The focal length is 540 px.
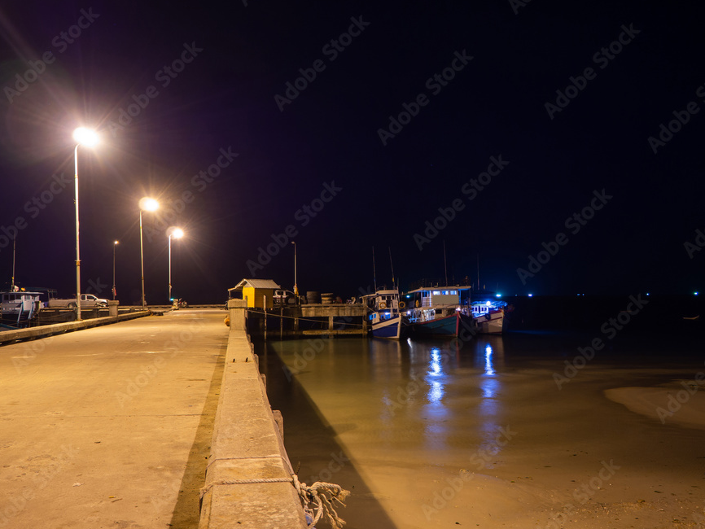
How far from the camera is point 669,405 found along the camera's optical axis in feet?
57.0

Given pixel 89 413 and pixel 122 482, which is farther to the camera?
pixel 89 413

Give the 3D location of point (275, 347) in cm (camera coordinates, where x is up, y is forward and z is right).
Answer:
(-625, 4011, -570)

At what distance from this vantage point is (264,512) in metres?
3.04

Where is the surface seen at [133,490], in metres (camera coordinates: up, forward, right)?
(-1.90, 4.56, -1.83)

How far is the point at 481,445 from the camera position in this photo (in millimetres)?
12838

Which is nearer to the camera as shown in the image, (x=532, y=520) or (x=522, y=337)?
(x=532, y=520)

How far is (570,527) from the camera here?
27.2ft

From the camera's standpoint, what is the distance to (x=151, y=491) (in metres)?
4.53

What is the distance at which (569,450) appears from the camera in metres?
12.3

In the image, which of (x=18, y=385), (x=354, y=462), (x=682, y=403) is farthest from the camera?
(x=682, y=403)

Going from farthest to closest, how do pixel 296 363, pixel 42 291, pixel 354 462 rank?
pixel 42 291 > pixel 296 363 > pixel 354 462

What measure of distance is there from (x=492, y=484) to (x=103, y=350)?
10.5 m

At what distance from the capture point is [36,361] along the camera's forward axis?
12327 mm

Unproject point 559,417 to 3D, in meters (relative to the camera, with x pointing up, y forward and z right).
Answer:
(-4.56, 15.72, 6.15)

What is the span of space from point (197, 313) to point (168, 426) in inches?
1261

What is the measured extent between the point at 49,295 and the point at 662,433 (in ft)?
179

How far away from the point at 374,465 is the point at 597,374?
57.8ft

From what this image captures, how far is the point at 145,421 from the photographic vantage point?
6.86 metres

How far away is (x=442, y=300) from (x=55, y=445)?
44.3 meters

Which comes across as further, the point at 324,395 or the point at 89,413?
the point at 324,395

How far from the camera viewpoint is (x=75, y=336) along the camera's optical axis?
759 inches

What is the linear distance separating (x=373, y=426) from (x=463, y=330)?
111 feet
